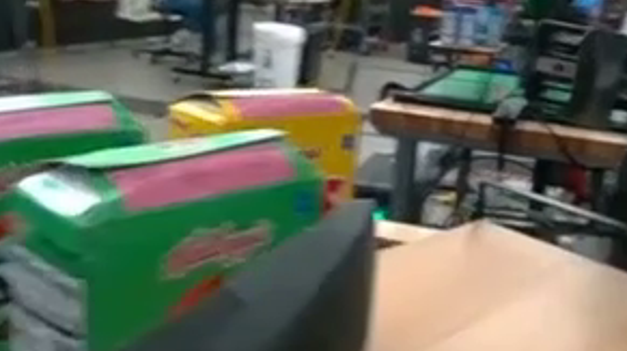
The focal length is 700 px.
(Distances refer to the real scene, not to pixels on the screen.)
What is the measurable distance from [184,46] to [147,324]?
5914 millimetres

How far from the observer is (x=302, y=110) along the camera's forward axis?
0.309m

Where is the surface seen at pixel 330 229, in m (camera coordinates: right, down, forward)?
(0.003, 0.007, 0.095)

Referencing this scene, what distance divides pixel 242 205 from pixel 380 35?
5.433 metres

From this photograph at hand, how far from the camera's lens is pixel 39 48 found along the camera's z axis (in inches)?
209.54

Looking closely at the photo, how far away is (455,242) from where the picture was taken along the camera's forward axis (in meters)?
0.506

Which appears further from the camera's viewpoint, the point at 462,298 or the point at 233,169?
the point at 462,298

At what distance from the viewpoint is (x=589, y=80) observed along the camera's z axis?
1.275 feet

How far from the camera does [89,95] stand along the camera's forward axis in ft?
0.900

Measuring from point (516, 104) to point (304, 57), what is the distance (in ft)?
13.515

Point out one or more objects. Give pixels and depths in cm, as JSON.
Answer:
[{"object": "boxes", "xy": [166, 257], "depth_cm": 19.4}]

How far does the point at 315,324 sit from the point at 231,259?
13.4cm

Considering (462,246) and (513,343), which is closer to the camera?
(513,343)

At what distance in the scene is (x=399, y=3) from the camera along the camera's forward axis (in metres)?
5.364

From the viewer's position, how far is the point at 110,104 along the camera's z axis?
0.274 m

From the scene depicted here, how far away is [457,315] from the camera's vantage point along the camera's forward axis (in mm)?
393

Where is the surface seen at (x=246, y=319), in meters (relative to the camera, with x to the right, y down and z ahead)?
(-0.006, 0.014, 0.070)
